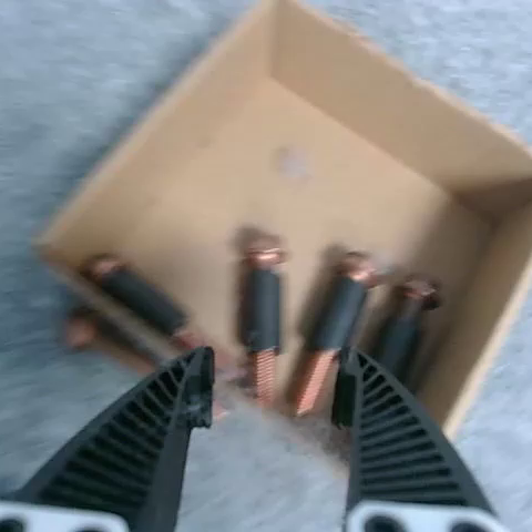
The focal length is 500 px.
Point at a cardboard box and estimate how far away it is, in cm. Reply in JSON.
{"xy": [296, 133], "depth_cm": 25.3}
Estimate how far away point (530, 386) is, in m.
0.23
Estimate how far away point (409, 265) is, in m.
0.24
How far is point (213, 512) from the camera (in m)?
0.20
